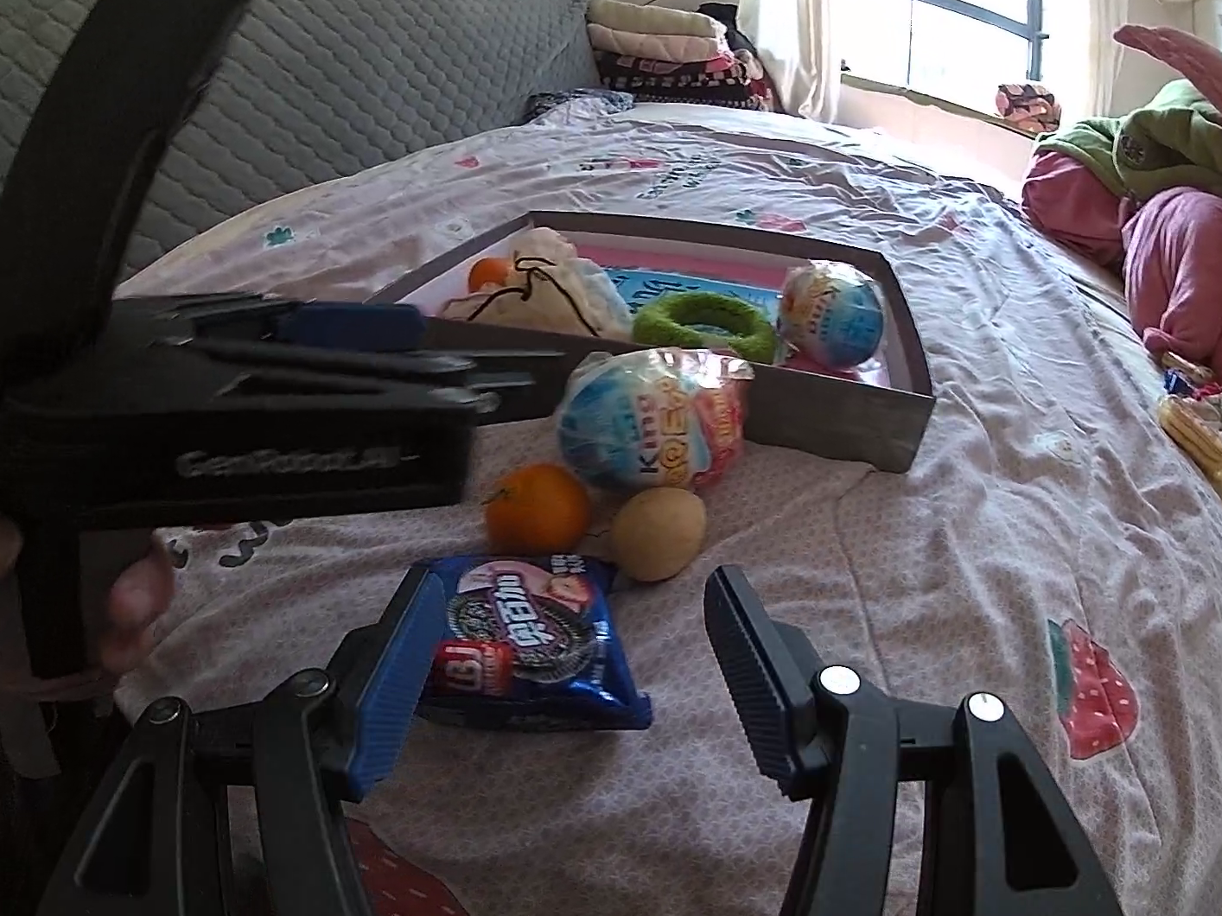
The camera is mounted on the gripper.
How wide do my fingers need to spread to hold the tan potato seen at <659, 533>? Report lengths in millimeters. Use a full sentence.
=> The span of the tan potato seen at <659, 533> from edge to edge is 32mm.
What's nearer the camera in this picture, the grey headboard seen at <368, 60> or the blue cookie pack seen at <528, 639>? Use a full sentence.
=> Of the grey headboard seen at <368, 60> and the blue cookie pack seen at <528, 639>, the one in front from the camera's view is the blue cookie pack.
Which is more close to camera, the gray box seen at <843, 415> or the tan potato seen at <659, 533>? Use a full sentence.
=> Of the tan potato seen at <659, 533> and the gray box seen at <843, 415>, the one nearer the lens is the tan potato.
